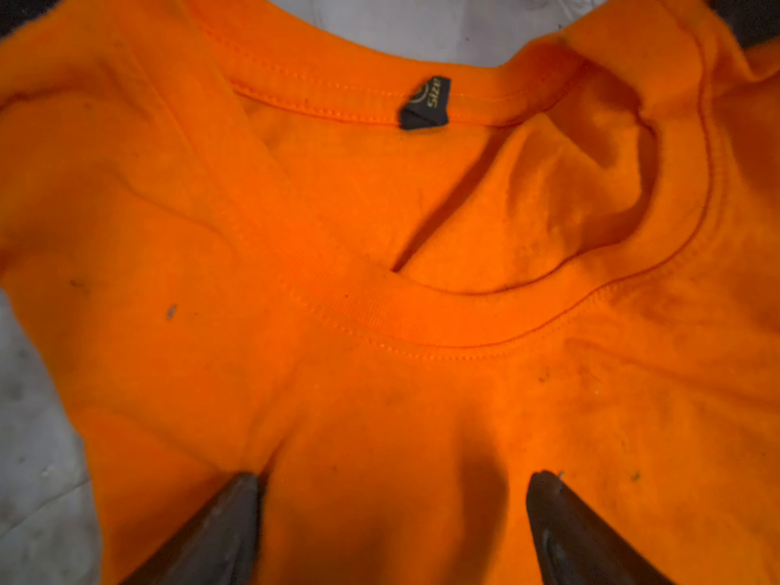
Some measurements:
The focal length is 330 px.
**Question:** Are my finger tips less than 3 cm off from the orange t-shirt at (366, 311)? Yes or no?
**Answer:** No

